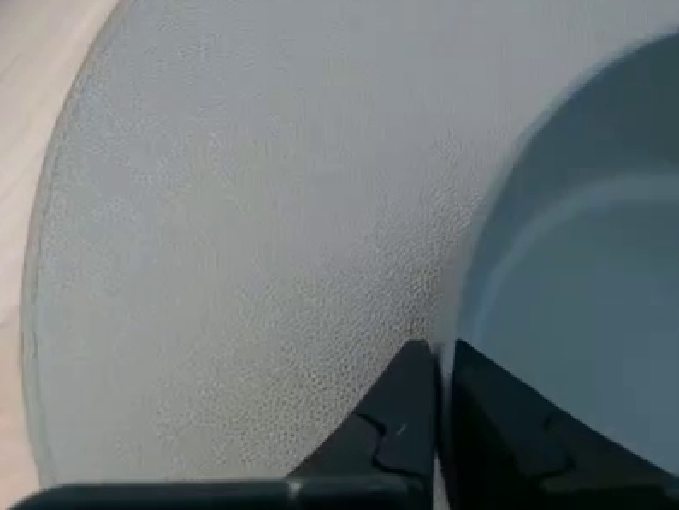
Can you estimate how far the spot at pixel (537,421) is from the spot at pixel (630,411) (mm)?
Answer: around 89 millimeters
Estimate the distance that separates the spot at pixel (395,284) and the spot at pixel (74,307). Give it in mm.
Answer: around 90 millimeters
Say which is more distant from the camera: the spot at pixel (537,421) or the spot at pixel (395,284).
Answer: the spot at pixel (395,284)
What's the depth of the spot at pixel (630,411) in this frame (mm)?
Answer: around 140 millimeters
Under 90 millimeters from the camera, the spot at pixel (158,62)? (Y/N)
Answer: N
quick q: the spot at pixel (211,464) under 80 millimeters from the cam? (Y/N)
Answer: N
